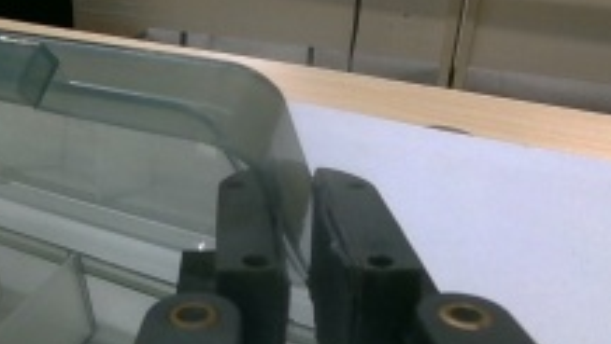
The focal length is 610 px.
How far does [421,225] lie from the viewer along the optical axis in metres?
0.30

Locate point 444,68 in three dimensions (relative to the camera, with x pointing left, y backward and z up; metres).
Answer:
(-0.325, -1.505, 0.247)

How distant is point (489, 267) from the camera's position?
280mm

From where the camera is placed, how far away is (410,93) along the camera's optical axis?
1.538ft

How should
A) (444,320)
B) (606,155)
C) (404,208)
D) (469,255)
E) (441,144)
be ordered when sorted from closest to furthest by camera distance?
1. (444,320)
2. (469,255)
3. (404,208)
4. (441,144)
5. (606,155)

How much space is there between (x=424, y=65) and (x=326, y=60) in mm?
239

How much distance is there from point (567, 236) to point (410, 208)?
7.2 centimetres

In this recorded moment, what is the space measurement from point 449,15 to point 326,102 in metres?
1.07

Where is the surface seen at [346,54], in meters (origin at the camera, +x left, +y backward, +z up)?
(-0.096, -1.537, 0.291)

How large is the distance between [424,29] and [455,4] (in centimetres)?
8.8

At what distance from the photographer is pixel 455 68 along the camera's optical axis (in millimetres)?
1500

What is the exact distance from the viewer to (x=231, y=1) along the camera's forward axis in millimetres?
1524

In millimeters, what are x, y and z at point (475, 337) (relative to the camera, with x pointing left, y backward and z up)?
(-18, -68, -18)

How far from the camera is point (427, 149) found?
362mm

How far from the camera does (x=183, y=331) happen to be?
0.07 m

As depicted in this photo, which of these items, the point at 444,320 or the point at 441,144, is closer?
the point at 444,320

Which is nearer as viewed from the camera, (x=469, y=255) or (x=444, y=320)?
(x=444, y=320)

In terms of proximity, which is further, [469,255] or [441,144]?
[441,144]

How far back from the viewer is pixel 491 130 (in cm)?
42.6

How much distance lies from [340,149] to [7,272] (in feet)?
0.64

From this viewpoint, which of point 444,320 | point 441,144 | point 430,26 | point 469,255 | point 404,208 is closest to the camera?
point 444,320

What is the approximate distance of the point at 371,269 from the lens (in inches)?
3.00
